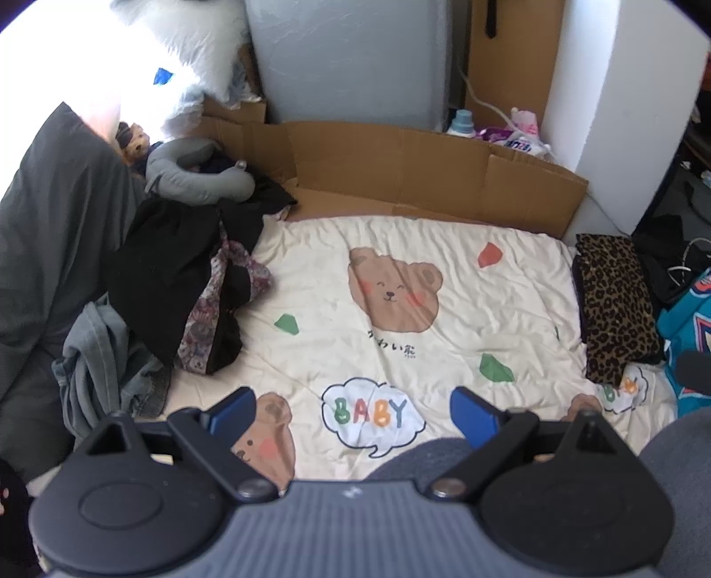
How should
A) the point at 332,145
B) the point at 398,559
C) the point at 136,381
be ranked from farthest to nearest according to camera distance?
1. the point at 332,145
2. the point at 136,381
3. the point at 398,559

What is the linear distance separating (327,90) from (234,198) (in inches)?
13.58

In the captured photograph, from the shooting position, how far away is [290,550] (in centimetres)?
4.3

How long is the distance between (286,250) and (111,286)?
39.9 centimetres

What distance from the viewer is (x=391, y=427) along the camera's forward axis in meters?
0.515

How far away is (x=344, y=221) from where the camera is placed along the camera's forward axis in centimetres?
77.7

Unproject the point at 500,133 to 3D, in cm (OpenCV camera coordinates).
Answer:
(33.8, -41.4, 62.1)

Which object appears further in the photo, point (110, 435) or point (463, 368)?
point (463, 368)

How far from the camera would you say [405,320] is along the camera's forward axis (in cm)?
62.5

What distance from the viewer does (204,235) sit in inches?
24.28

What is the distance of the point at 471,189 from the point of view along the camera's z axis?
706mm

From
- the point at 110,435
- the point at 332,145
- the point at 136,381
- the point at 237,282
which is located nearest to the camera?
the point at 110,435

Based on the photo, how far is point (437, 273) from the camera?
2.229 feet

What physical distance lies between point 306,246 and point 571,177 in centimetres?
63.1

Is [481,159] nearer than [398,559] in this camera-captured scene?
No

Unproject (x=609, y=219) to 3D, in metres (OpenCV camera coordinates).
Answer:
(0.630, -0.231, 0.603)

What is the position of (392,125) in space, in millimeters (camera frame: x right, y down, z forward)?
(88, -433, 666)

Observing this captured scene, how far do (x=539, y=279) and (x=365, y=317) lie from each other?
40.0 cm

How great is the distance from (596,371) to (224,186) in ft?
2.977

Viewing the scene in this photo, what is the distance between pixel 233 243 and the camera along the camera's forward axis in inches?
26.56

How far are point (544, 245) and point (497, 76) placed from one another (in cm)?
50.8

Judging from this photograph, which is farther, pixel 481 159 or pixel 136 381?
pixel 481 159

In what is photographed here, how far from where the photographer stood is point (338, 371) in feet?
1.895
